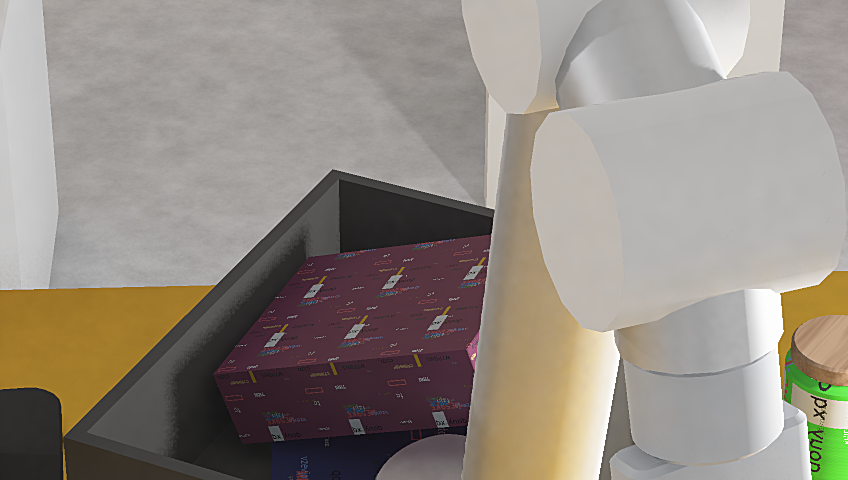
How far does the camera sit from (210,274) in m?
3.63

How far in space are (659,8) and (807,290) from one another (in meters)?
0.97

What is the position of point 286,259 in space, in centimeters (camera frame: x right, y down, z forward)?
(-10.6, 1.5, 204.4)

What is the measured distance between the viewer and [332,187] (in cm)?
209.1

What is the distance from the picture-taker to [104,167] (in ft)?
12.71

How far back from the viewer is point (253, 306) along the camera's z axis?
2.01 m

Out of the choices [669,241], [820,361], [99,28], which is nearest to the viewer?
[669,241]

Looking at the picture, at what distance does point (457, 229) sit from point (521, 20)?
2.662 ft

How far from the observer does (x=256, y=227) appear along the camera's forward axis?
146.97 inches

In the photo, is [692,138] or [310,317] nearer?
[692,138]

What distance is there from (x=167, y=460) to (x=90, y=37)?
2506mm

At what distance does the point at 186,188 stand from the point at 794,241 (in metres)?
2.69

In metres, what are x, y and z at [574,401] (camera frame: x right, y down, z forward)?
(0.082, 0.088, 1.450)

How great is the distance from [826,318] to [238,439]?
0.45 metres

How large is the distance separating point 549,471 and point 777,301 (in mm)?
292

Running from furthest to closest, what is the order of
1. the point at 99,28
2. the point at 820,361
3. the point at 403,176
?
the point at 99,28, the point at 403,176, the point at 820,361

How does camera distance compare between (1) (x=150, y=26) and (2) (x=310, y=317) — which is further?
(1) (x=150, y=26)

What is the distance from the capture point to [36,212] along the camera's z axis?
11.318 feet

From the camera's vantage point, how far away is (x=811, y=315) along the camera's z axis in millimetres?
2154

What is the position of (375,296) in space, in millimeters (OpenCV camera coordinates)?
(-36, 42, 1968)

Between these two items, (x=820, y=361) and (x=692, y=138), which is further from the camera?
(x=820, y=361)

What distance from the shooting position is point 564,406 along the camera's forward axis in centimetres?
145.1

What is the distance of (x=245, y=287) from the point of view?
198.8 centimetres
